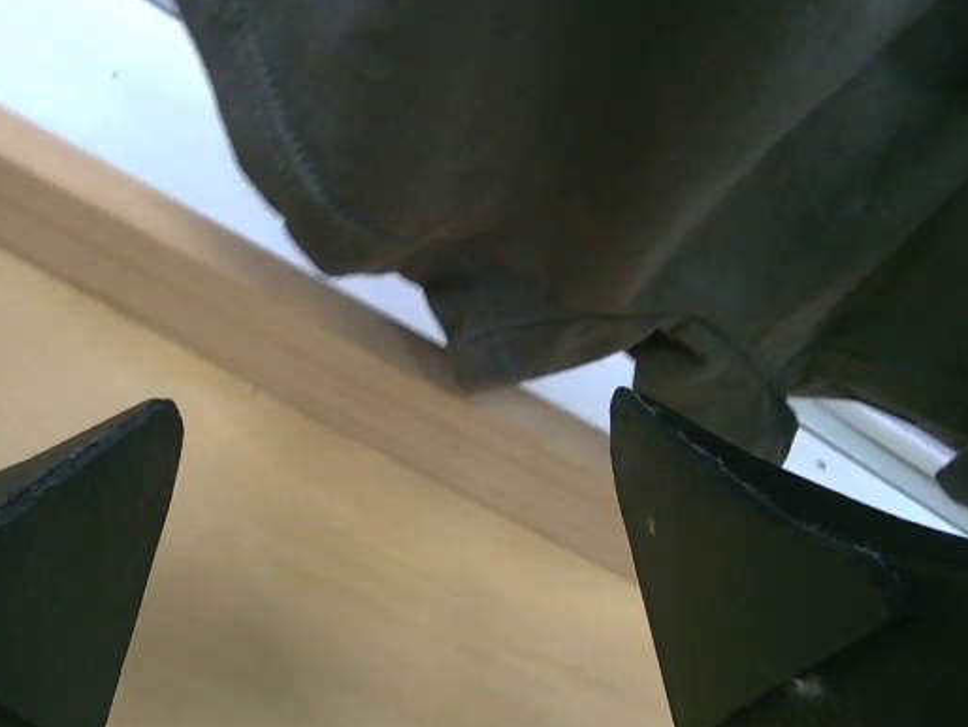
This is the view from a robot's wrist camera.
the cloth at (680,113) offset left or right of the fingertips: right: 54 mm
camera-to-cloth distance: 136 mm
